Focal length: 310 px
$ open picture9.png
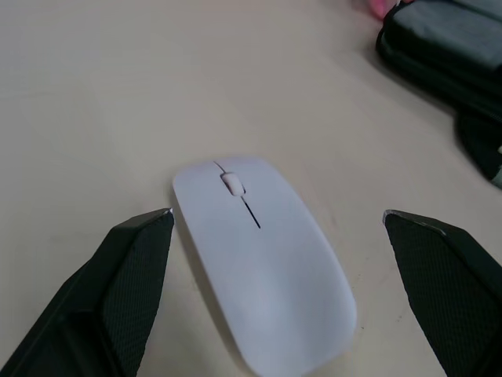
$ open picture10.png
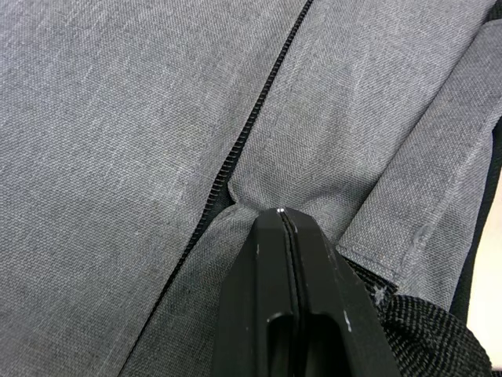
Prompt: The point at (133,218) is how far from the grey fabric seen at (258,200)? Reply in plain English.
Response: I get 3.8 centimeters.

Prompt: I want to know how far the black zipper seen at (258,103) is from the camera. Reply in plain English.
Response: The depth is 10.3 centimeters.

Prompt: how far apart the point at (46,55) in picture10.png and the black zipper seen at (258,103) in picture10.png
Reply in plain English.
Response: It's about 6.4 centimeters.

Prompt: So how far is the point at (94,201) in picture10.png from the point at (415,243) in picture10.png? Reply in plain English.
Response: About 8.9 centimeters apart.

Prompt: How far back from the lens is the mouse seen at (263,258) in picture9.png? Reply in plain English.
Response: The depth is 13.6 centimeters.

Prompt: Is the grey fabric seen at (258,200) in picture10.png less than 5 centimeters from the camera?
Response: No.

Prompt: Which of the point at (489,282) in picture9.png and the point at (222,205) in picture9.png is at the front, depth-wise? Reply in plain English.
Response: The point at (489,282) in picture9.png is nearer.

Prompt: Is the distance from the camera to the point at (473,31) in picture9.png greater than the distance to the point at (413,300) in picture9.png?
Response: Yes.

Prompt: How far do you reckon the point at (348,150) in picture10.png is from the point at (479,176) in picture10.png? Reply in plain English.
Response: 4.4 centimeters or so.

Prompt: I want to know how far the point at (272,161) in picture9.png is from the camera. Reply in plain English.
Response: I'd say 19.0 centimeters.

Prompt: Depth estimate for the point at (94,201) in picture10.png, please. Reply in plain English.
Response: I'd estimate 8.1 centimeters.

